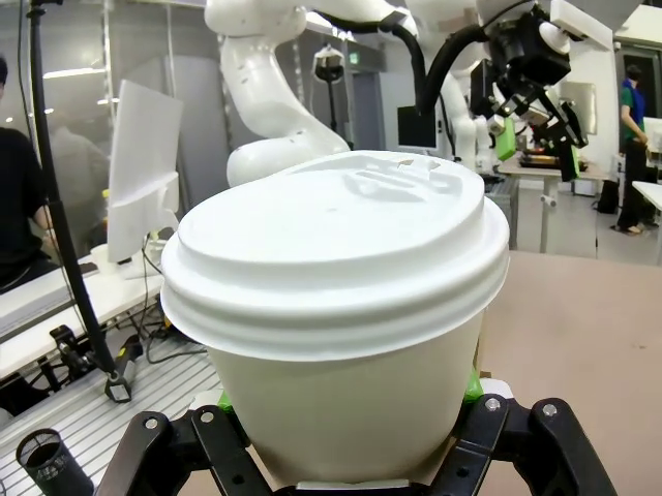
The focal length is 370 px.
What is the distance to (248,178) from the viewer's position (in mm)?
609

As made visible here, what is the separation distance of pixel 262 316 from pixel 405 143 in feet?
10.37

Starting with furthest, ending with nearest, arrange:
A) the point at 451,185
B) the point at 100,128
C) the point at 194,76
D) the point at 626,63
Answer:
1. the point at 626,63
2. the point at 194,76
3. the point at 100,128
4. the point at 451,185

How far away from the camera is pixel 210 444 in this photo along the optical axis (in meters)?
0.09

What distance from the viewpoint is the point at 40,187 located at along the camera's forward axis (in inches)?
43.46

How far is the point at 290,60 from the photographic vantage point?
410.6 cm

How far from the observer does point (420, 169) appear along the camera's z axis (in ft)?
0.34

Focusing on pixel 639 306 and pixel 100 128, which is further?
pixel 100 128

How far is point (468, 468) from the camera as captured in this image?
75mm

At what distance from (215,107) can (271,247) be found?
3827 mm

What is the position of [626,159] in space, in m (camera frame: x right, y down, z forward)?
(3.322, -1.083, 3.209)

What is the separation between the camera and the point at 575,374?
348mm

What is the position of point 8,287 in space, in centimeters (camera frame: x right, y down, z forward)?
(-110.9, 11.0, 95.6)

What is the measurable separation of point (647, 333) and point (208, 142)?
11.904 ft

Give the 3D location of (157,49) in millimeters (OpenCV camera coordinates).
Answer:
(-1537, -1841, 2759)

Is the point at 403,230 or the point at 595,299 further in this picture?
the point at 595,299

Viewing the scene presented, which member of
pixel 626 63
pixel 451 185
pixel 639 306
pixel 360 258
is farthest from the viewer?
pixel 626 63

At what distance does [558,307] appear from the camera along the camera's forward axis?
19.36 inches

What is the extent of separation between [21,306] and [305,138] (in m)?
0.83

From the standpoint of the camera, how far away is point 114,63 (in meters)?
2.43

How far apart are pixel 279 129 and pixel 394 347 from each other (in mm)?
640

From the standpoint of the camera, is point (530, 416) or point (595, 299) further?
point (595, 299)

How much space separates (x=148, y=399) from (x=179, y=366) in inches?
4.40
